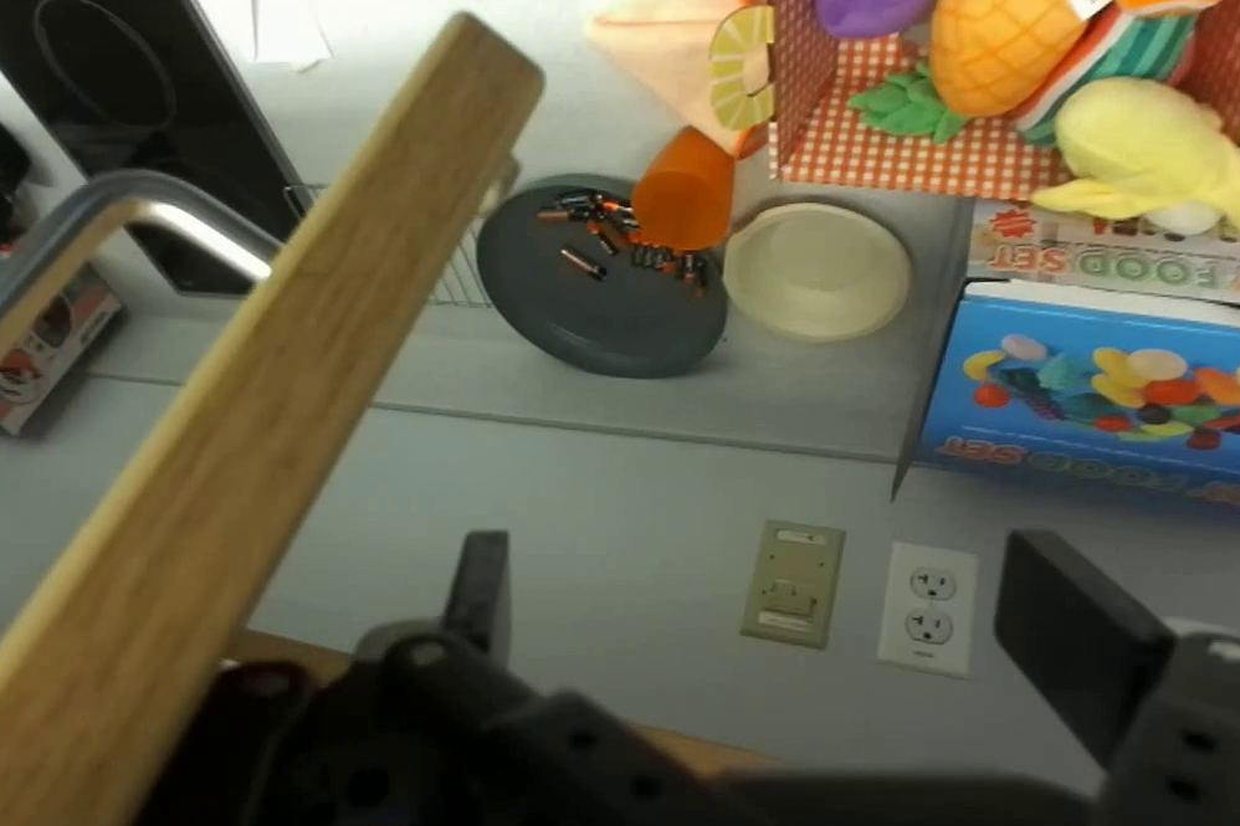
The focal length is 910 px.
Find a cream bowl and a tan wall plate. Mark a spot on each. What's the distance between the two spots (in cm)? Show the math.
Cream bowl: pixel (819, 273), depth ≈ 82.2 cm
Tan wall plate: pixel (794, 584), depth ≈ 81.1 cm
Difference across the image ≈ 28.0 cm
Depth difference = 82.2 − 81.1 = 1.1 cm
Straight-line distance = √(difference across the image² + depth difference²) = √(28.0² + 1.1²) = 28.0 cm
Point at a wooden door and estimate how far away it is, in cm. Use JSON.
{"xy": [262, 424], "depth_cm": 10.3}
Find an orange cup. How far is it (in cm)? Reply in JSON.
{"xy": [685, 191], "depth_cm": 72.3}
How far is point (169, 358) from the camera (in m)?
1.24
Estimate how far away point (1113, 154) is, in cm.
50.0
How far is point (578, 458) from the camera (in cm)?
96.5
